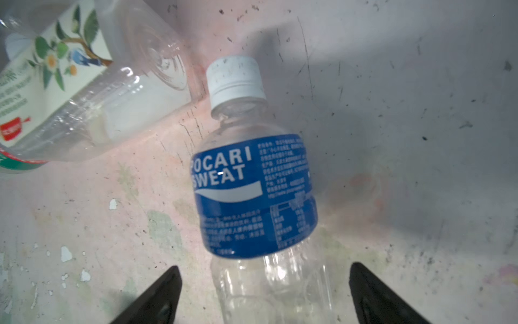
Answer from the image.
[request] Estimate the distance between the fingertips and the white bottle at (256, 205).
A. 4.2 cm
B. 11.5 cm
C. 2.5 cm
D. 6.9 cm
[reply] A
